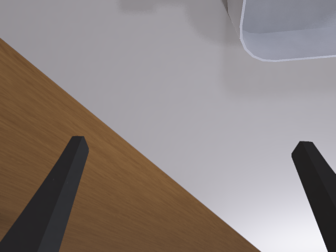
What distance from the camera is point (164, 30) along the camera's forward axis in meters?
0.25

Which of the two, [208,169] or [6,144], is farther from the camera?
[6,144]

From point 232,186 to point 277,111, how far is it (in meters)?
0.23

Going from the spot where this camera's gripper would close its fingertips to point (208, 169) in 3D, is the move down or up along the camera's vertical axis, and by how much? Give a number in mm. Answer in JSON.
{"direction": "down", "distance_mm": 77}

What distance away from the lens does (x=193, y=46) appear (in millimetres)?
265

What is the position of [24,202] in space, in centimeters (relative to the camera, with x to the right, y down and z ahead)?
(-145.8, 78.1, 234.8)

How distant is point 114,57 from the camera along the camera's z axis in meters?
0.27

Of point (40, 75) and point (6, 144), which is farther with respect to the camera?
point (6, 144)

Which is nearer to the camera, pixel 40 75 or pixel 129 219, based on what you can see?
pixel 40 75

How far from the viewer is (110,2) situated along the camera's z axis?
22.9 cm

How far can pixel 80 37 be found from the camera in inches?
10.06

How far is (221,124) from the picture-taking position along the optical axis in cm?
36.6

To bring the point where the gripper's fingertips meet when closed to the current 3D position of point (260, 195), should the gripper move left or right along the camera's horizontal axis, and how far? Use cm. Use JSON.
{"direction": "right", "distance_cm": 21.0}

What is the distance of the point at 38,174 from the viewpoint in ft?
6.35

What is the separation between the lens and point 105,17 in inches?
9.45

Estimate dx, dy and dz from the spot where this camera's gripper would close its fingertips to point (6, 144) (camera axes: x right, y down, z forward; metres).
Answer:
(-1.153, 0.122, 1.515)

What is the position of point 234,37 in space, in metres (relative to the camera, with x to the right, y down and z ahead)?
(0.074, -0.099, 0.258)

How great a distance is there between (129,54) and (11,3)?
0.407ft

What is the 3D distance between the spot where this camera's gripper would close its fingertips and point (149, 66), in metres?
0.19

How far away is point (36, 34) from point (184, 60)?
0.543ft

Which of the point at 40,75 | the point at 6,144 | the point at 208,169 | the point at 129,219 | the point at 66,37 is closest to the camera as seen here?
the point at 66,37

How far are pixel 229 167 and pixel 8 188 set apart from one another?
2339 mm

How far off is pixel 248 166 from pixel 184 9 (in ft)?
1.08

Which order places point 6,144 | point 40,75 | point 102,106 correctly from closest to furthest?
point 102,106, point 40,75, point 6,144

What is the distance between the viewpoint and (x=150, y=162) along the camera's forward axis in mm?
1831

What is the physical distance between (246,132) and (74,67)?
27.7 cm

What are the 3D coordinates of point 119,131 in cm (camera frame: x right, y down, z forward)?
(-7.8, 1.0, 37.5)
